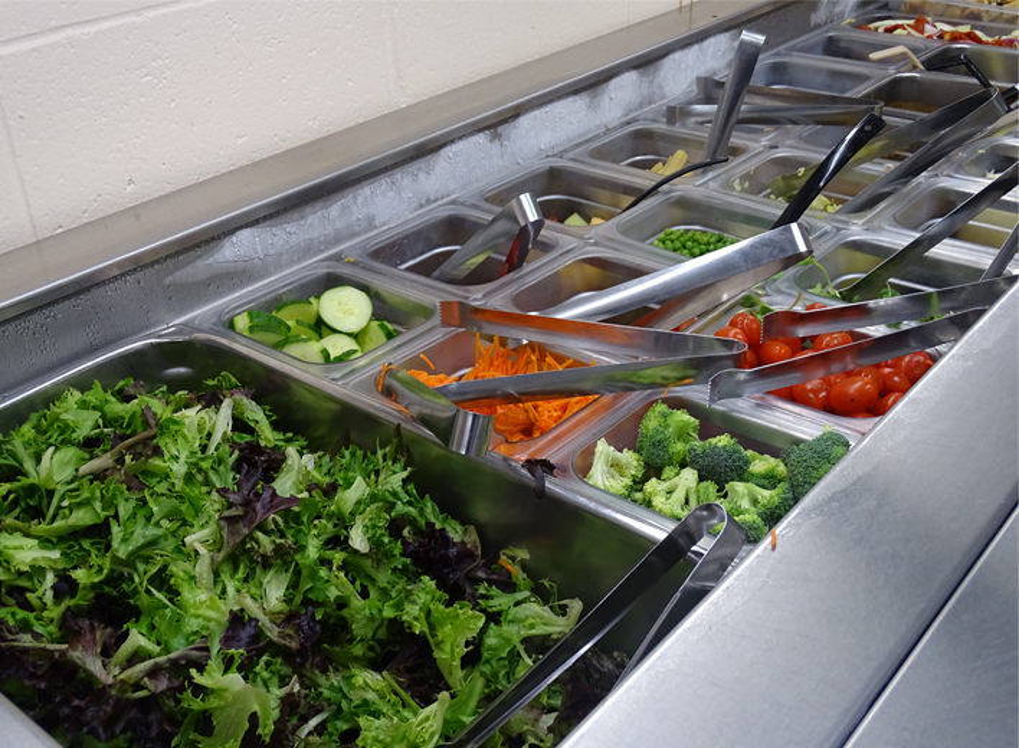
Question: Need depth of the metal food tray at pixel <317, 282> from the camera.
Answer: ~53.2 in

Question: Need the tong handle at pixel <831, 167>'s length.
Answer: ~5.7 in

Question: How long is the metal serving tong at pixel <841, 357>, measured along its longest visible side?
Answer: ~8.4 in

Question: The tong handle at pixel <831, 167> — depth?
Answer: ~53.8 in

